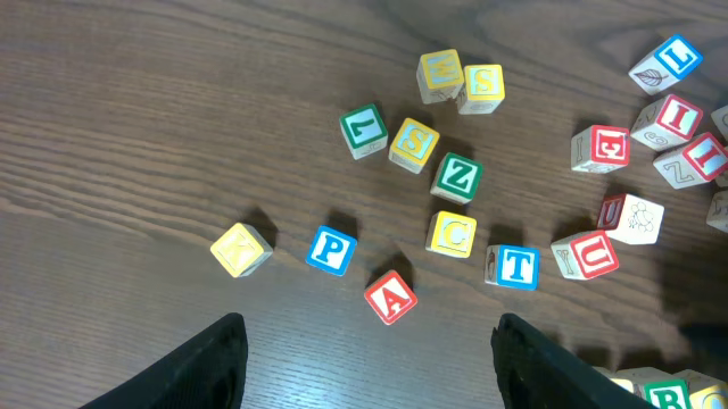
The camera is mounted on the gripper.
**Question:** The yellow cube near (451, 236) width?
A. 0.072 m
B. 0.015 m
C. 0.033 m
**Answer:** C

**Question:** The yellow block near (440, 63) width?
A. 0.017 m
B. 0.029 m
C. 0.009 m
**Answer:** B

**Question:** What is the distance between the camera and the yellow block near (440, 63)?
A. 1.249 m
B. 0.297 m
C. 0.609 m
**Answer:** B

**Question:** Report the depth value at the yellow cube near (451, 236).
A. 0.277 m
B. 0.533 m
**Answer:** A

